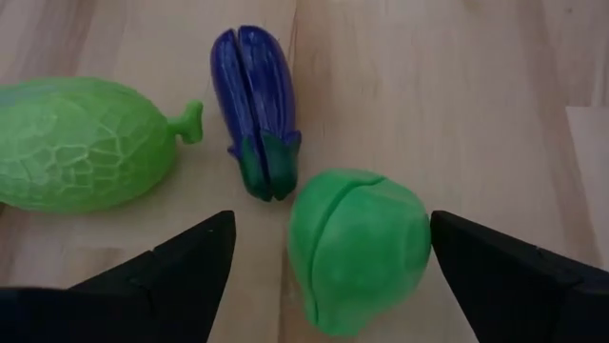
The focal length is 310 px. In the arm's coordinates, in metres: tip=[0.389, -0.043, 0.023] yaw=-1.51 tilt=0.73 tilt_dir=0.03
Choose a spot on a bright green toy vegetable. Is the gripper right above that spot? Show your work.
Bright green toy vegetable: pixel (357, 248)
Where the gripper would land: (335, 228)
Error right in the image ≈ 0.003 m
Error up in the image ≈ -0.009 m
Image right, in the arm's axes = (cos(yaw), sin(yaw)) = (cos(-1.51), sin(-1.51)) = (0.061, -0.998)
Image up, in the arm's axes = (-sin(yaw), cos(yaw)) = (0.998, 0.061)
Move = error right × image right + error up × image up = 0.003 × (0.061, -0.998) + (-0.009) × (0.998, 0.061) = (-0.009, -0.004) m
Goal = tip + move = (0.389, -0.043) + (-0.009, -0.004) = (0.380, -0.047) m
Length of the move = √((-0.009)² + (-0.004)²) = 0.010 m
Lined up (within 0.02 m)? 0.010 < 0.02, so yes
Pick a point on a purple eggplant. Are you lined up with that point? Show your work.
Purple eggplant: pixel (255, 105)
Where the gripper would land: (335, 228)
Error right in the image ≈ -0.030 m
Error up in the image ≈ 0.048 m
Image right, in the arm's axes = (cos(yaw), sin(yaw)) = (cos(-1.51), sin(-1.51)) = (0.061, -0.998)
Image up, in the arm's axes = (-sin(yaw), cos(yaw)) = (0.998, 0.061)
Move = error right × image right + error up × image up = -0.030 × (0.061, -0.998) + 0.048 × (0.998, 0.061) = (0.046, 0.033) m
Goal = tip + move = (0.389, -0.043) + (0.046, 0.033) = (0.435, -0.010) m
Length of the move = √(0.046² + 0.033²) = 0.057 m
Lined up (within 0.02 m)? 0.057 ≥ 0.02, so no
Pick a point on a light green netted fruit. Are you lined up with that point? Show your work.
Light green netted fruit: pixel (81, 143)
Where the gripper would land: (335, 228)
Error right in the image ≈ -0.086 m
Error up in the image ≈ 0.025 m
Image right, in the arm's axes = (cos(yaw), sin(yaw)) = (cos(-1.51), sin(-1.51)) = (0.061, -0.998)
Image up, in the arm's axes = (-sin(yaw), cos(yaw)) = (0.998, 0.061)
Move = error right × image right + error up × image up = -0.086 × (0.061, -0.998) + 0.025 × (0.998, 0.061) = (0.020, 0.087) m
Goal = tip + move = (0.389, -0.043) + (0.020, 0.087) = (0.409, 0.044) m
Length of the move = √(0.020² + 0.087²) = 0.089 m
Lined up (within 0.02 m)? 0.089 ≥ 0.02, so no
